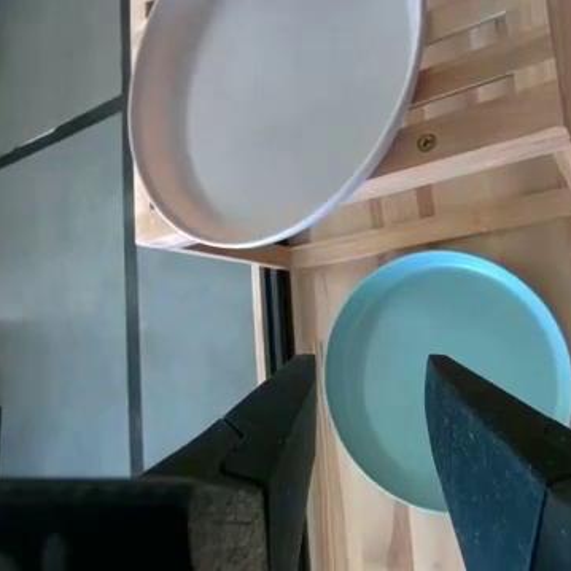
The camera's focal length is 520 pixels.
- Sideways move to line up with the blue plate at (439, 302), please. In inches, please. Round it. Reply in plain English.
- Lining my fingers up with the blue plate at (439, 302) takes a sideways move of 3 inches to the right.
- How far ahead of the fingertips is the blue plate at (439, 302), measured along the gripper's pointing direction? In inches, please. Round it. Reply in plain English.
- The along-axis distance from the fingertips to the blue plate at (439, 302) works out to 11 inches.
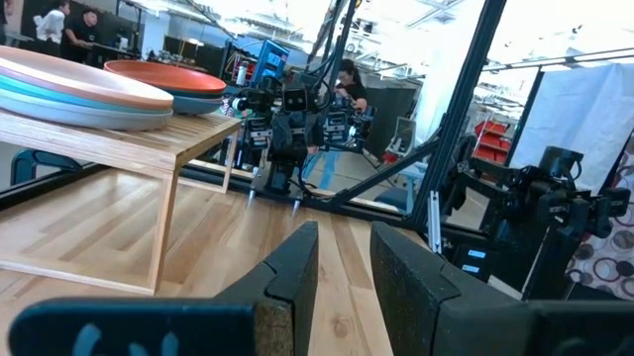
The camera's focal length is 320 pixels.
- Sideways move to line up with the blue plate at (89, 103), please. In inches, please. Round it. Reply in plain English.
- Lining my fingers up with the blue plate at (89, 103) takes a sideways move of 9 inches to the left.
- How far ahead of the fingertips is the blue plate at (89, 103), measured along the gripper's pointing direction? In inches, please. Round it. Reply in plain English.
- The along-axis distance from the fingertips to the blue plate at (89, 103) works out to 9 inches.
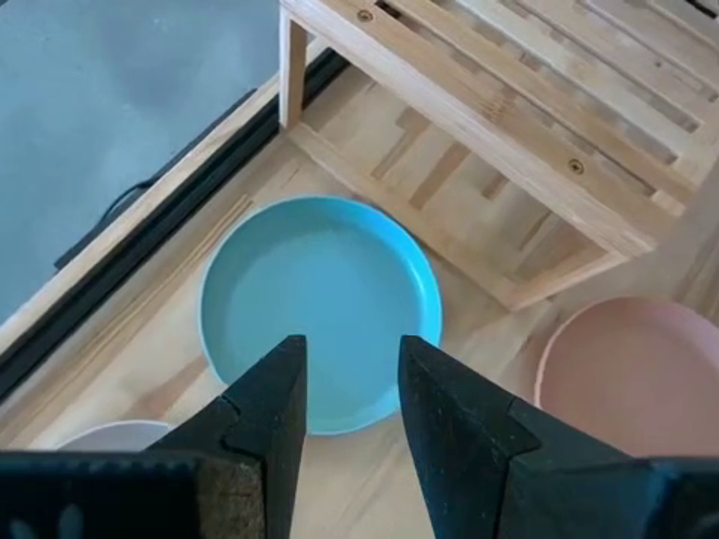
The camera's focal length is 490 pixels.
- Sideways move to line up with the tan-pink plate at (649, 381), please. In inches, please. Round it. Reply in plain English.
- Lining my fingers up with the tan-pink plate at (649, 381) takes a sideways move of 10 inches to the right.
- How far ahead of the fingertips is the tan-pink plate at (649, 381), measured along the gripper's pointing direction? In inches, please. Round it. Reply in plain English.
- The along-axis distance from the fingertips to the tan-pink plate at (649, 381) works out to 9 inches.
